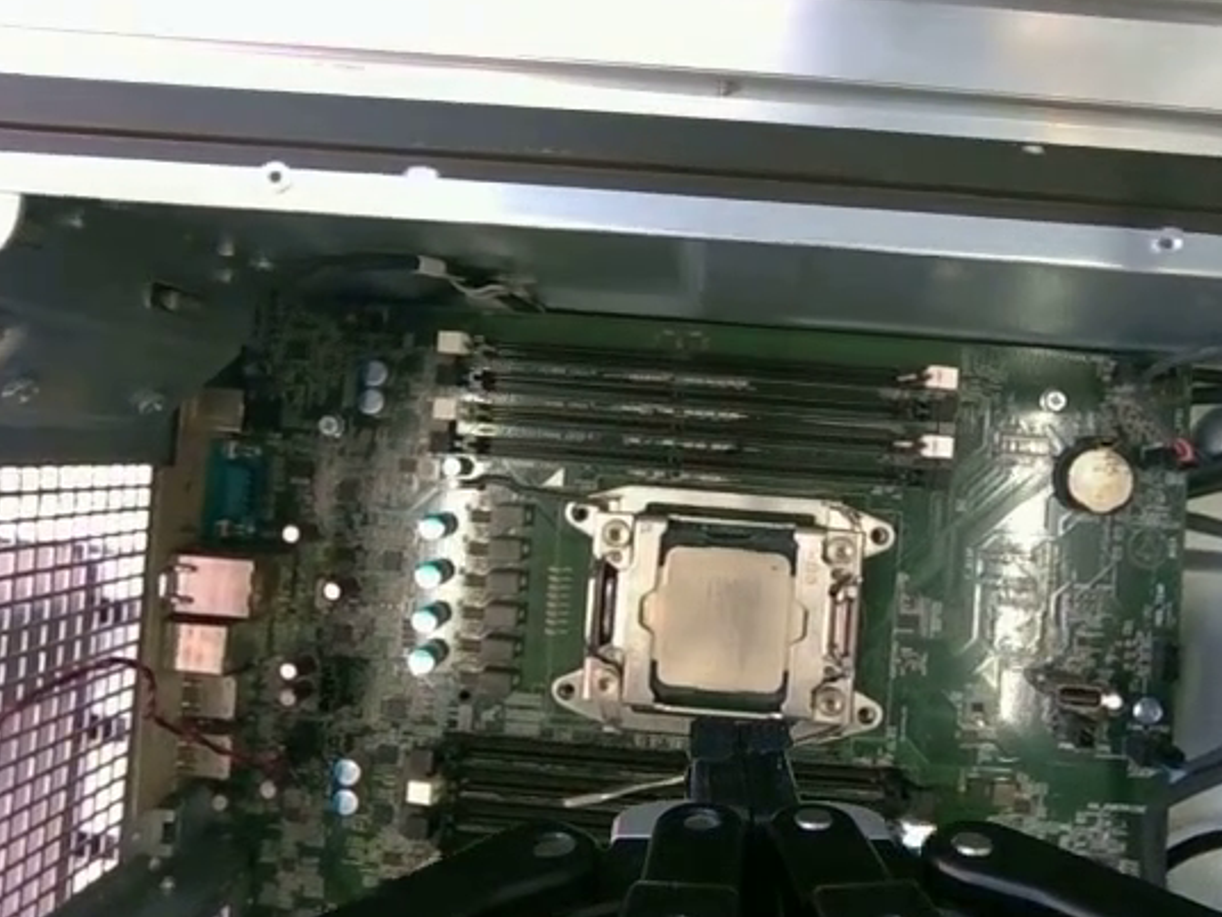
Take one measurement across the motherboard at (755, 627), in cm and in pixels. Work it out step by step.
Actual size ≈ 29.0 cm
Edges: (225, 622), (1175, 632)
Size in pixels = √((1175 − 225)² + (632 − 622)²) = 950 px
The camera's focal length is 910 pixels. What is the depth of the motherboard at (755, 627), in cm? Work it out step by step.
Distance from the camera = focal length × actual size ÷ size in pixels = 910 × 29.0 ÷ 950 = 27.8 cm
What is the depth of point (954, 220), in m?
0.139
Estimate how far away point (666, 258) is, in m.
0.218
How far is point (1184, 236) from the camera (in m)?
0.138
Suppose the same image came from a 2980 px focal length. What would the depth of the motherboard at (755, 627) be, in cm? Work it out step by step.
Distance from the camera = focal length × actual size ÷ size in pixels = 2980 × 29.0 ÷ 950 = 91.0 cm
